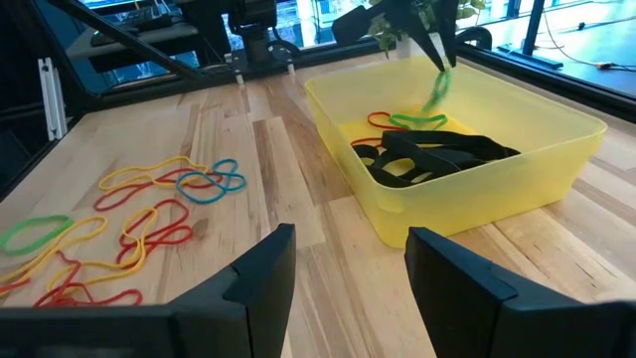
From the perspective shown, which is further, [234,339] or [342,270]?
[342,270]

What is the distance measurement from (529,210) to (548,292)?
234mm

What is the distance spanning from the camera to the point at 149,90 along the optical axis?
0.64 metres

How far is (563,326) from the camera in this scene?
0.04 meters

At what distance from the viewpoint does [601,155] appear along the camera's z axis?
0.31m

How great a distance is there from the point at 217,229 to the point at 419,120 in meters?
0.28

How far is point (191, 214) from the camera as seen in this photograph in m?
0.32

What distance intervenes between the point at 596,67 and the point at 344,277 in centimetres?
320.6

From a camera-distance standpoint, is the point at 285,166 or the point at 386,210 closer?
the point at 386,210

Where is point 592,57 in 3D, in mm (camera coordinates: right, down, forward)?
(2217, -1009, 2619)

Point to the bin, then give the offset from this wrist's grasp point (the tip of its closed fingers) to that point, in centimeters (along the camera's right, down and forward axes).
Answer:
(497, 199), offset (11.9, -0.4, 12.9)

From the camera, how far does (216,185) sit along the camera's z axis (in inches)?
13.97

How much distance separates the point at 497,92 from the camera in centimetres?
33.6

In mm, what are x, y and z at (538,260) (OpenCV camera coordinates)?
(149, 56, 222)

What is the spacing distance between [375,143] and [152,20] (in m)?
0.93

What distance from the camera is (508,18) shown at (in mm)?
3552

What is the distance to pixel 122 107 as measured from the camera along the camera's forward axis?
628mm

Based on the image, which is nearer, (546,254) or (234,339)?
(234,339)
